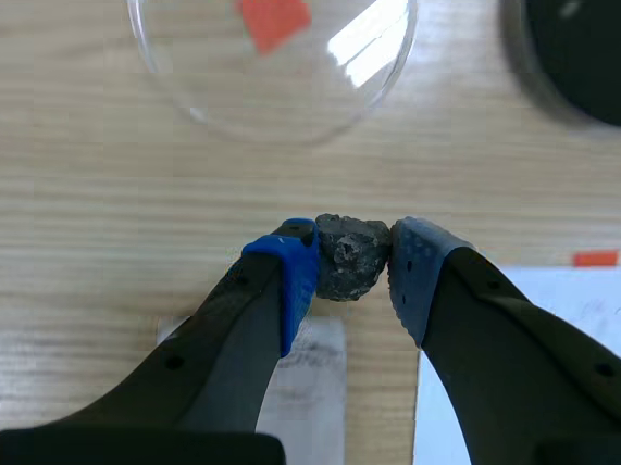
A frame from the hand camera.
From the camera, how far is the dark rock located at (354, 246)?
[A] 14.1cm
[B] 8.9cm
[A] 14.1cm

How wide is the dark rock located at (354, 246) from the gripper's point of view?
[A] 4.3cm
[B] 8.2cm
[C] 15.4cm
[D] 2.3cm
[D] 2.3cm

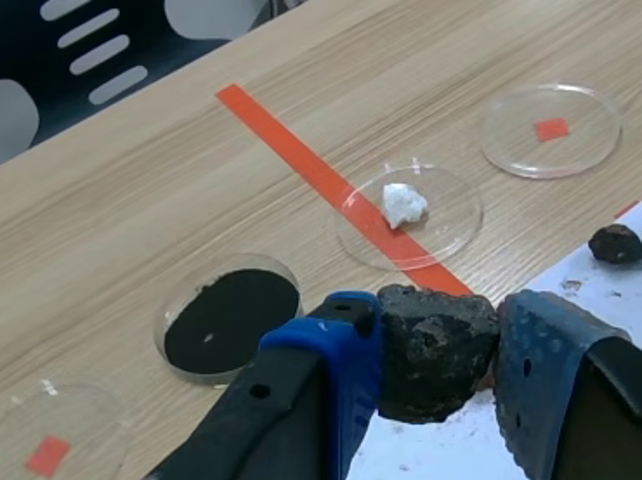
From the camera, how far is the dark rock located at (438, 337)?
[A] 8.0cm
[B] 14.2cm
[B] 14.2cm

